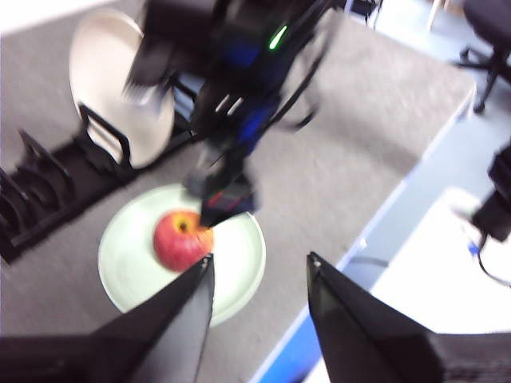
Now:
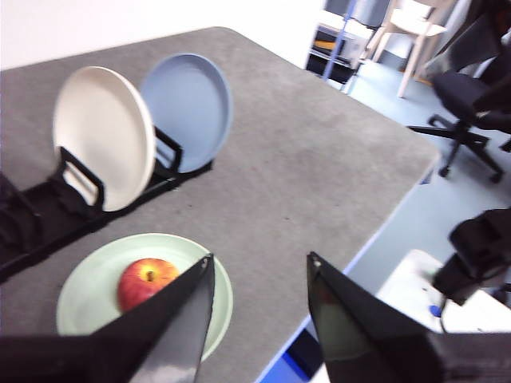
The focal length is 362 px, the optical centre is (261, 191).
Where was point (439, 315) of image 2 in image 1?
[478, 253]
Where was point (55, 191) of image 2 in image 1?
[81, 149]
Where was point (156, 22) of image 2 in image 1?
out of view
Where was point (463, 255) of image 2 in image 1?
[503, 191]
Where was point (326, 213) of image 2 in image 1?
[356, 156]
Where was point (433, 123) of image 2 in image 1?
[467, 55]
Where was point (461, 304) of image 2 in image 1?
[502, 240]
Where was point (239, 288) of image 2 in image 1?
[270, 235]
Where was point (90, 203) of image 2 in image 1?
[116, 158]
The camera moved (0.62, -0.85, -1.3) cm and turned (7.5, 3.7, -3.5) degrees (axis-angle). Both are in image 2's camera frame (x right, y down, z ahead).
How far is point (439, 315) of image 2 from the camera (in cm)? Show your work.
In image 1: (478, 253)
Lens distortion: small
With the camera's turn undone = (478, 253) rotated by (-7.5, -3.7, 3.5) degrees = (448, 313)
Shift in x = 448 − 439 = 9 px, too small to triangulate
Estimated depth ≈ 54.6 cm
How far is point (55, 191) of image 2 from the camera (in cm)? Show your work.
In image 1: (81, 149)
Lens distortion: small
With the camera's turn undone = (81, 149) rotated by (-7.5, -3.7, 3.5) degrees = (54, 184)
Shift in y = 184 − 191 = -7 px, too small to triangulate
Estimated depth ≈ 54.4 cm
